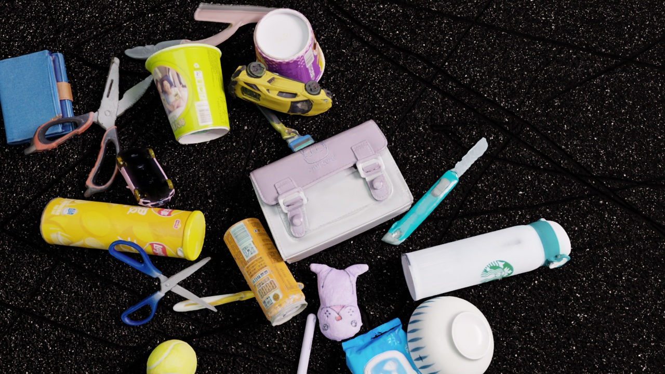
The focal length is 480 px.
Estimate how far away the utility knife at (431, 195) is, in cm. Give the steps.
Edge pixels: (388, 243), (487, 143)
Physical size parallel to the image plane ≈ 21.0 cm
Size in the image = √((487 - 388)² + (243 - 143)²) = 141 px
Depth = focal length × physical size / size in the image = 480 × 21.0 / 141 = 71.5 cm
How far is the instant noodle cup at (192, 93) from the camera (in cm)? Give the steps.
Edge pixels: (181, 44), (193, 143)
Physical size parallel to the image plane ≈ 14.9 cm
Size in the image = √((193 - 181)² + (143 - 44)²) = 100 px
Depth = focal length × physical size / size in the image = 480 × 14.9 / 100 = 71.5 cm
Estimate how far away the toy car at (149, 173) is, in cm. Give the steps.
Edge pixels: (128, 149), (162, 205)
Physical size parallel to the image plane ≈ 9.6 cm
Size in the image = √((162 - 128)² + (205 - 149)²) = 66 px
Depth = focal length × physical size / size in the image = 480 × 9.6 / 66 = 69.8 cm
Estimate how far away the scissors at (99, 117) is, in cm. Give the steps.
Edge pixels: (25, 153), (151, 77)
Physical size parallel to the image plane ≈ 22.8 cm
Size in the image = √((151 - 25)² + (153 - 77)²) = 147 px
Depth = focal length × physical size / size in the image = 480 × 22.8 / 147 = 74.4 cm
